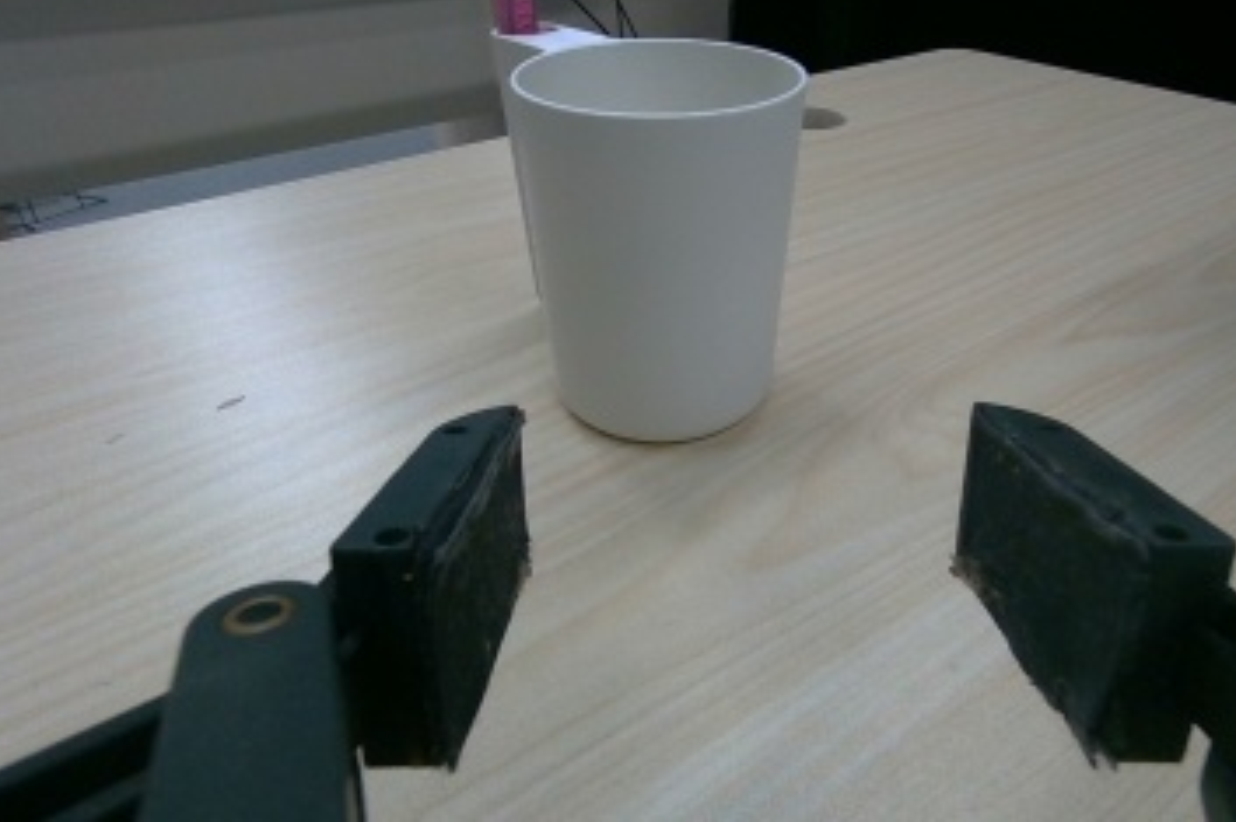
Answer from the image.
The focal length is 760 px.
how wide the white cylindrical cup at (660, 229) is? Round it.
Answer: 7 centimetres
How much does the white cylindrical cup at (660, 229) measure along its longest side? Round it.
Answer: 12 centimetres
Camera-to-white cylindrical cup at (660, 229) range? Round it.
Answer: 18 centimetres
